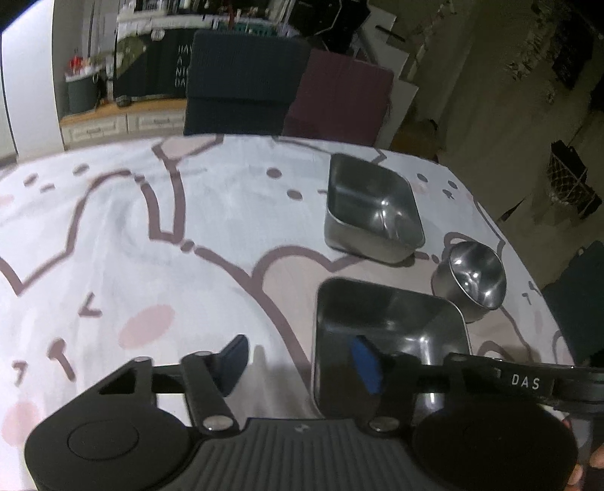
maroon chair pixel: (339, 94)
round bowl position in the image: (471, 281)
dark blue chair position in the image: (241, 83)
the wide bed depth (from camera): no wide bed in this image
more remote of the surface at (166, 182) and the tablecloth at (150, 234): the surface at (166, 182)
